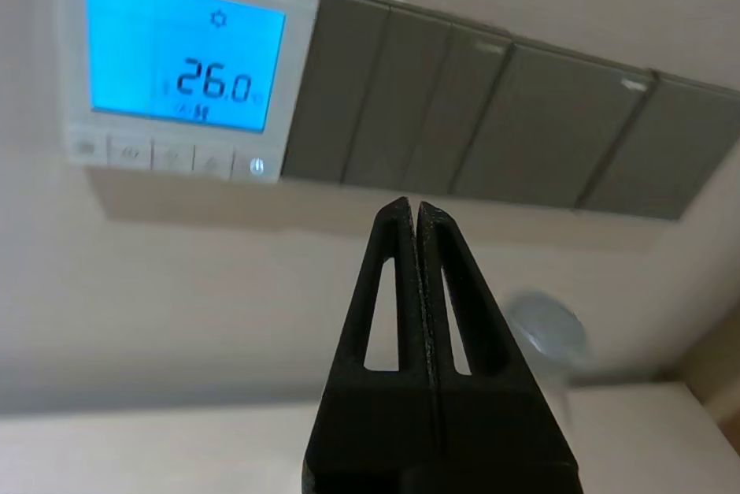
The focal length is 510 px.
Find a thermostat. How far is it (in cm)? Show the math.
Position in the image: (184, 20)
Edge pixels: (58, 46), (301, 72)
Size in the image = sqrt((301 - 58)^2 + (72 - 46)^2) = 244 px
True size ≈ 8.6 cm
Depth = focal length * true size / size in the image = 510 * 8.6 / 244 = 18.0 cm
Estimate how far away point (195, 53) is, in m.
0.190
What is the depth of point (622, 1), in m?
0.227
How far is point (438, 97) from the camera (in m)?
0.228
